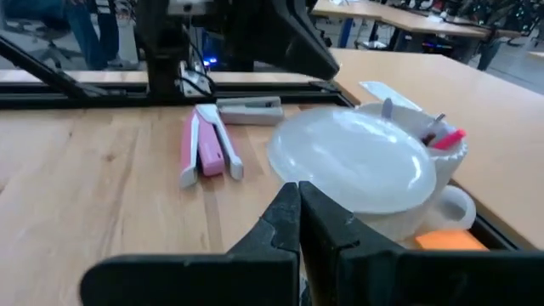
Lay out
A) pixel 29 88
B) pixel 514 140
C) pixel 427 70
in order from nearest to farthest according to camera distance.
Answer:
pixel 29 88 < pixel 514 140 < pixel 427 70

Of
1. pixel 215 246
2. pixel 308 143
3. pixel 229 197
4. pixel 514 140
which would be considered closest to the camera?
pixel 308 143

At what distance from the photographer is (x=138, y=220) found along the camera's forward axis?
0.299m

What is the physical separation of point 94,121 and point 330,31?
3.433 meters

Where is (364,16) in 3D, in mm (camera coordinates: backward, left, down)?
(-2098, -715, -1033)

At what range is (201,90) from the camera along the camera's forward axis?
0.532 m

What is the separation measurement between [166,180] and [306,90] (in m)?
0.398

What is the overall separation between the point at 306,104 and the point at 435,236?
14.43 inches

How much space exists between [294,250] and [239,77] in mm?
645

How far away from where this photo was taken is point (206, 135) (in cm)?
40.0

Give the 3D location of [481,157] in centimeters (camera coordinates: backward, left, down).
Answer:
(-51.1, -39.5, 1.2)

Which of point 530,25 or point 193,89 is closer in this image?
point 193,89

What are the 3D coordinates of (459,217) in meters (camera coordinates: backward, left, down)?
(-0.320, -0.221, 0.077)

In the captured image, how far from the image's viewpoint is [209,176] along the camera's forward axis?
14.66 inches

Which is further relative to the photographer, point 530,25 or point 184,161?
point 530,25

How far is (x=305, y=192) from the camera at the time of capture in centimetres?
9.3

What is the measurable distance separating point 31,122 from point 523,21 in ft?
12.726

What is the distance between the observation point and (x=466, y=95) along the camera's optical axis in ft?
2.641

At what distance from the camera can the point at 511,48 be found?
130.09 inches

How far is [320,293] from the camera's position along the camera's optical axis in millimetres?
76

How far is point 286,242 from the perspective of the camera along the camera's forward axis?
0.062 metres

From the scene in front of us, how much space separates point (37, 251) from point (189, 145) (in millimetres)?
189

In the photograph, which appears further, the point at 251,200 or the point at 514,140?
the point at 514,140
